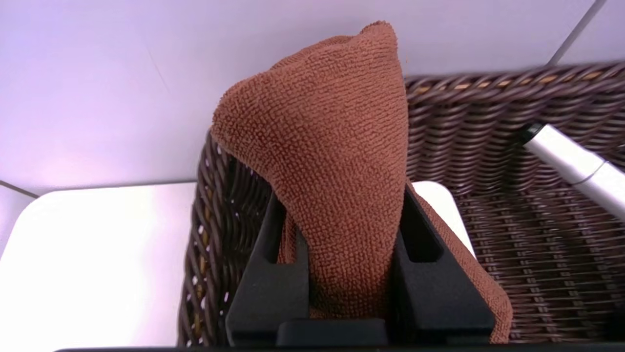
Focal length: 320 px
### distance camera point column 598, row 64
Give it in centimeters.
15.4 cm

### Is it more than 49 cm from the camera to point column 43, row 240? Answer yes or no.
No

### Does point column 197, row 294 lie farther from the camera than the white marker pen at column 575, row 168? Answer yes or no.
No

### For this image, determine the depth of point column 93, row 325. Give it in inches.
9.0 in

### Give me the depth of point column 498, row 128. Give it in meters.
0.177 m

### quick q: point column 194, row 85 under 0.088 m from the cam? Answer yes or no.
No

